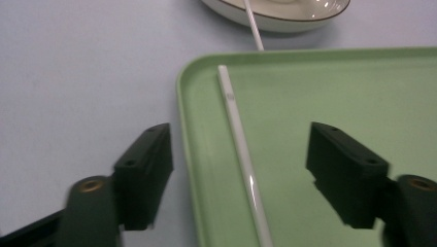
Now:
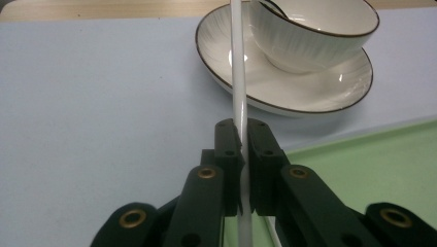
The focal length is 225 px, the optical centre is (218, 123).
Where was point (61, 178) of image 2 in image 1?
[40, 54]
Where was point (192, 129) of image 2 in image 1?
[168, 33]
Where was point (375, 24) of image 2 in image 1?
out of view
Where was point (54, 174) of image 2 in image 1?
[34, 50]
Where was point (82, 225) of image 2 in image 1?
[56, 88]
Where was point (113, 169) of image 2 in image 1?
[90, 53]
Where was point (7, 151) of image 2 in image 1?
out of view
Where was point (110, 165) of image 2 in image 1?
[88, 50]
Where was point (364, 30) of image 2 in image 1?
out of view
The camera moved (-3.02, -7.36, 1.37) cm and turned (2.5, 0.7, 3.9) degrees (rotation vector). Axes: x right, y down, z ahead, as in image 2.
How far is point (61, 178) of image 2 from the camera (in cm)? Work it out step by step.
In image 1: (40, 54)
Lens distortion: small
With the camera's turn undone = (40, 54) rotated by (-2.5, -0.7, -3.9) degrees = (34, 76)
Disparity in y = 76 - 178 = -102 px
Pixels from centre = 76 - 123 = -47 px
Depth = (focal length * move down - pixels from centre * move ahead) / disparity = (225 * (-7.36) - (-47) * 1.37) / (-102) = (-1656 - (-64.39)) / (-102) = -1591.61 / (-102) = 15.6 cm
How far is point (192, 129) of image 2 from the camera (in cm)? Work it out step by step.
In image 1: (168, 33)
Lens distortion: small
With the camera's turn undone = (168, 33) rotated by (-2.5, -0.7, -3.9) degrees = (160, 48)
Disparity in y = 48 - 129 = -81 px
Pixels from centre = 48 - 123 = -75 px
Depth = (focal length * move down - pixels from centre * move ahead) / disparity = (225 * (-7.36) - (-75) * 1.37) / (-81) = (-1656 - (-102.75)) / (-81) = -1553.25 / (-81) = 19.2 cm
